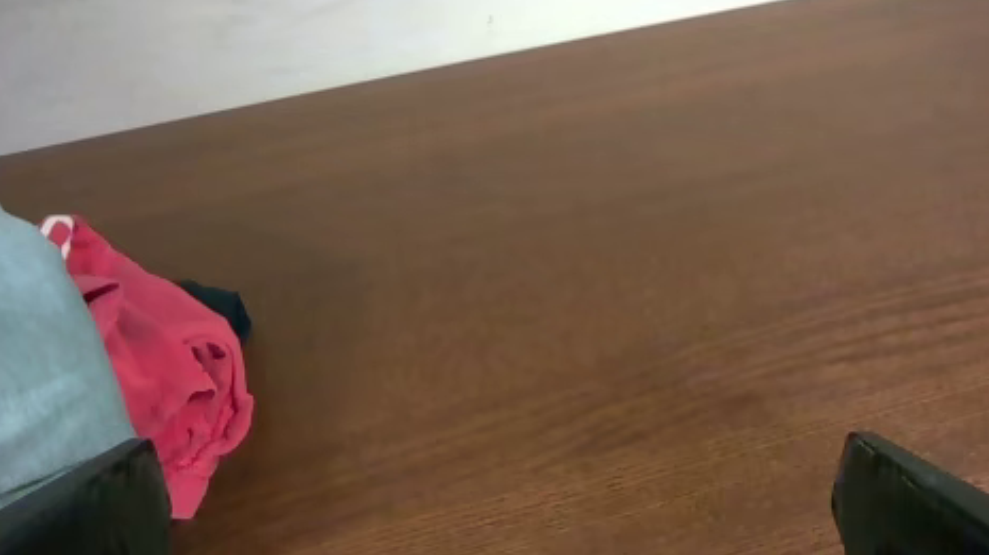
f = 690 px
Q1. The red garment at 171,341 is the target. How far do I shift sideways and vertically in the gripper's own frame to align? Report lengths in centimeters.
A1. It's 13.2 cm to the left and 8.7 cm down.

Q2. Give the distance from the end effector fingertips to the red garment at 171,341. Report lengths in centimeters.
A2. About 22.0 cm from the red garment at 171,341.

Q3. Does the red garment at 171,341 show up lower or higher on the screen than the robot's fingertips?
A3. In the image, the red garment at 171,341 appears higher than the robot's fingertips.

